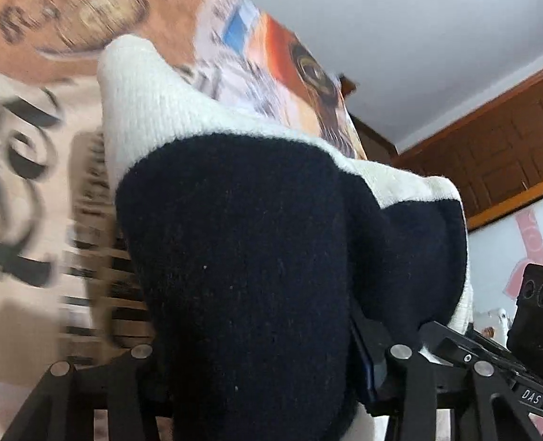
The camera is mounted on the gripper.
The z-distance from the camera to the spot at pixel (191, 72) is 28 centimeters.
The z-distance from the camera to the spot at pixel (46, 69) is 23 centimeters.
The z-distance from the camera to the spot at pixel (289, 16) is 117 centimeters.
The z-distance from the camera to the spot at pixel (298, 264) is 8 centimeters.
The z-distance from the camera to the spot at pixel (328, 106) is 55 centimeters.
